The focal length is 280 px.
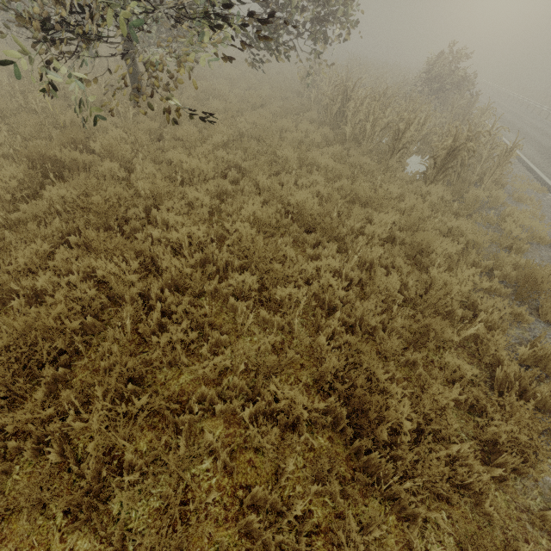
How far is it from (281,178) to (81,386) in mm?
5727

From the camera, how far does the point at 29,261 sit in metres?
3.85

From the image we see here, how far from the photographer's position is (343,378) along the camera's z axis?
3535 millimetres

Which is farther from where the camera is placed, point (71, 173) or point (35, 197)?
point (71, 173)

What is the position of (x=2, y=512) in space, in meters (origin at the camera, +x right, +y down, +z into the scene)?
(-2.19, 1.90, 2.21)

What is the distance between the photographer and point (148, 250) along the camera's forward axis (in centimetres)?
424

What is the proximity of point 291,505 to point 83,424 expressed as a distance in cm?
187

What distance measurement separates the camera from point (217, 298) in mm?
4109

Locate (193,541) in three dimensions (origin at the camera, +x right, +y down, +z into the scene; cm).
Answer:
(-67, 218, 226)

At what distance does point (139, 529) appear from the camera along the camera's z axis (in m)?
2.26

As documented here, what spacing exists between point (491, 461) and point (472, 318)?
2.21m

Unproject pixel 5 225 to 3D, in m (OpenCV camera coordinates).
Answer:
(-4.41, -0.81, 4.50)

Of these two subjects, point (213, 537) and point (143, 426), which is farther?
point (143, 426)

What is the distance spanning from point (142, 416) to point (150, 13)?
5.73 m

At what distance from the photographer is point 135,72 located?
8.60m

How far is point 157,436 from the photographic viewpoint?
108 inches

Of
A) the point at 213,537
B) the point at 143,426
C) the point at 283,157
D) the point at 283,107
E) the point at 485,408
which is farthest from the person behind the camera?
the point at 283,107

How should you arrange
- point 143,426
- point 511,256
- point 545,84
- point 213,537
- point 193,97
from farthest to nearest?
point 545,84
point 193,97
point 511,256
point 143,426
point 213,537

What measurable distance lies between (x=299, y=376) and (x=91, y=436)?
2244 mm

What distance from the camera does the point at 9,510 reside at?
7.30ft

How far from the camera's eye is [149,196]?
5.44m

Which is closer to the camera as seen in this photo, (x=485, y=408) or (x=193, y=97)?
(x=485, y=408)

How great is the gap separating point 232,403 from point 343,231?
3.99 m
